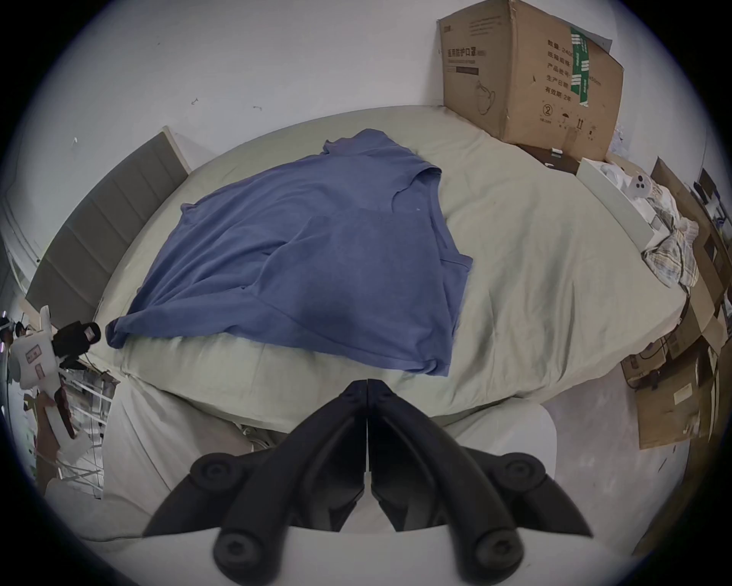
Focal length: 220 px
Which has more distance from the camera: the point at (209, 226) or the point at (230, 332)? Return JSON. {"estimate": "point at (209, 226)"}
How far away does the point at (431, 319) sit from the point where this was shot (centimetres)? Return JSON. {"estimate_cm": 19.3}
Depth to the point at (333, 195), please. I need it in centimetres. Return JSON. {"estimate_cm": 34.0}
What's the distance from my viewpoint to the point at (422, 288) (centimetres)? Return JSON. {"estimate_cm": 21.1}
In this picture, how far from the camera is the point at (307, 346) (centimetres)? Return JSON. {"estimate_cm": 20.0}
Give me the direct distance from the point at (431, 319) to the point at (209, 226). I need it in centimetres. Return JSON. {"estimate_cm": 46.4}
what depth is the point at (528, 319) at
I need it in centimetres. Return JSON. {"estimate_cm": 18.2}
